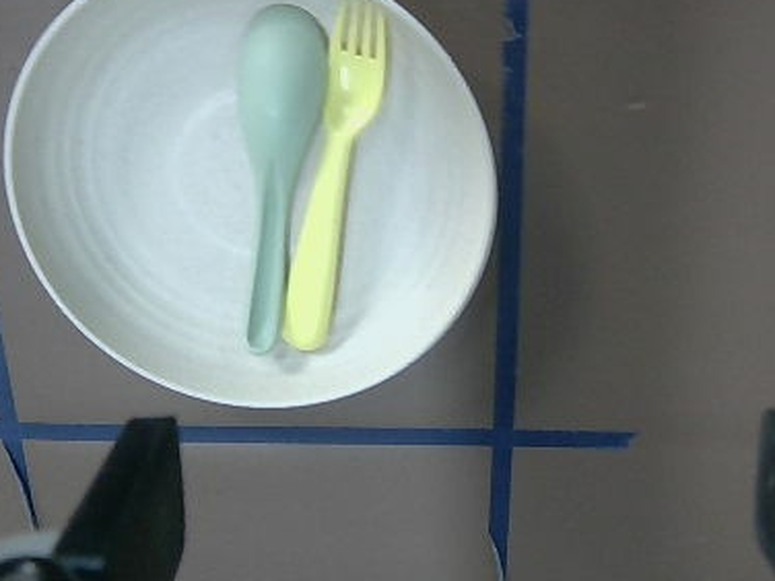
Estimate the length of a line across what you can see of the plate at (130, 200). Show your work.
True size ≈ 19.6 cm
Opposite edges: (5, 177), (493, 177)
Apparent size = 493 − 5 = 488 px
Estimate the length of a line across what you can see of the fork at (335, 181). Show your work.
True size ≈ 15.1 cm
Opposite edges: (307, 348), (367, 3)
Apparent size = √((367 − 307)² + (348 − 3)²) = 350 px
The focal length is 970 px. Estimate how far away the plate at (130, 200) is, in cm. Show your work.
Distance = focal length × true size / apparent size = 970 × 19.6 / 488 = 39.0 cm
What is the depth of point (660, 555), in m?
0.48
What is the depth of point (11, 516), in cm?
48.3
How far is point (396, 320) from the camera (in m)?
0.42
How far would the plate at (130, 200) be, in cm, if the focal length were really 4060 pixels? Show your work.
Distance = focal length × true size / apparent size = 4060 × 19.6 / 488 = 163.1 cm
